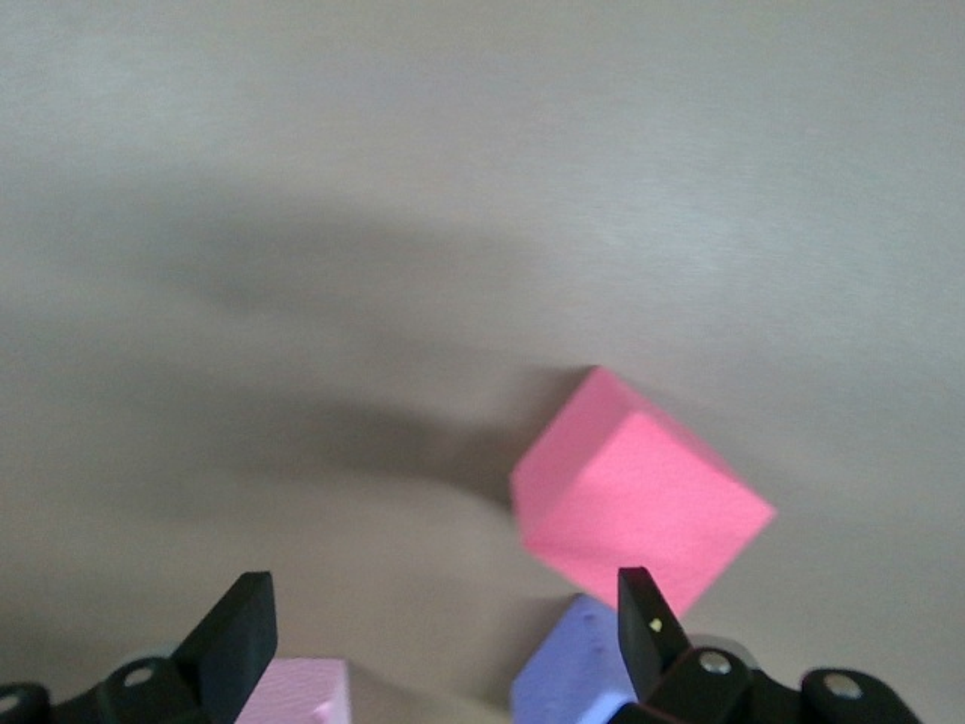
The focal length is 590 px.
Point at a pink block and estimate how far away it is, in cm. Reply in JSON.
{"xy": [618, 489], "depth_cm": 19.0}
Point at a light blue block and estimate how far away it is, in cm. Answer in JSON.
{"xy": [575, 682], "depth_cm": 22.0}
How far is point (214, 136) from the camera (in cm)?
21.7
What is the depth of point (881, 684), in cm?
9.6
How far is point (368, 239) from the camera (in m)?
0.226
